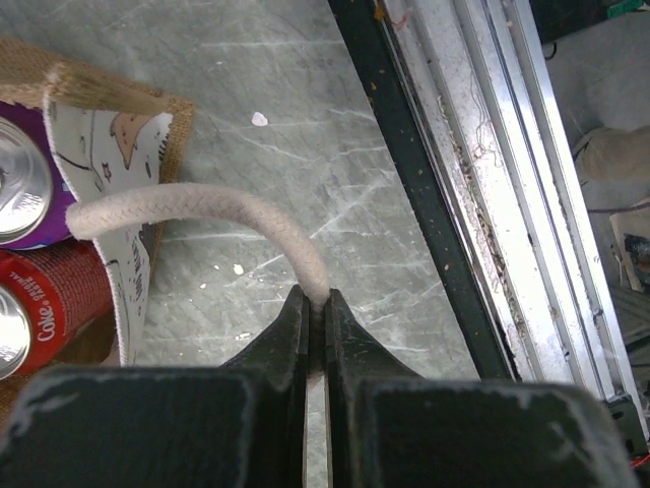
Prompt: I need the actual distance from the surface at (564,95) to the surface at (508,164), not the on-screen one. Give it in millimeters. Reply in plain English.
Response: The distance is about 884 mm.

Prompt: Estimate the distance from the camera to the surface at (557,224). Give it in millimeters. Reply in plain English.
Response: Approximately 296 mm.

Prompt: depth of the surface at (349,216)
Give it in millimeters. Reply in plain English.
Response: Approximately 286 mm.

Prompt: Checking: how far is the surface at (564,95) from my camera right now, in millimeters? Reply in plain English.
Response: 970 mm, roughly.

